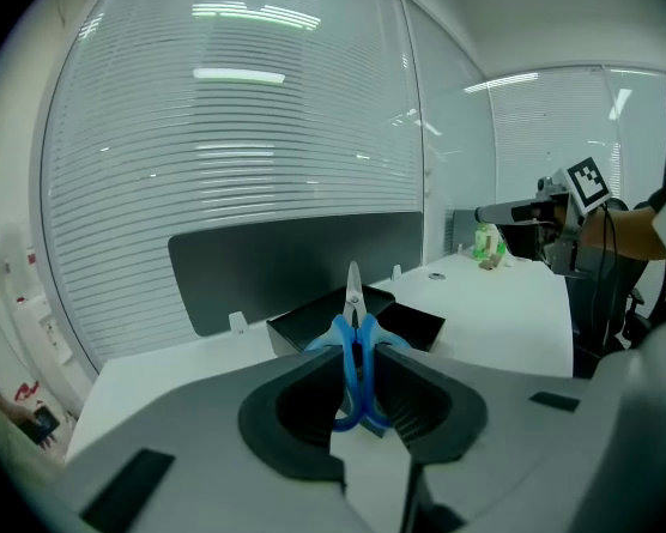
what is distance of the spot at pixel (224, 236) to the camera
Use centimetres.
The depth is 35.5 cm.
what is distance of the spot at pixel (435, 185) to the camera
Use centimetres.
The depth is 70.4 cm.
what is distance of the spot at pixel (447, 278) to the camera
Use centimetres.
The depth is 61.6 cm.
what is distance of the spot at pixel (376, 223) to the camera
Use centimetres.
The depth is 54.8 cm.
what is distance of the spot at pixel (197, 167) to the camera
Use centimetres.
The depth is 31.7 cm.
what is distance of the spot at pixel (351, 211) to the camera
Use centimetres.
The depth is 53.5 cm.
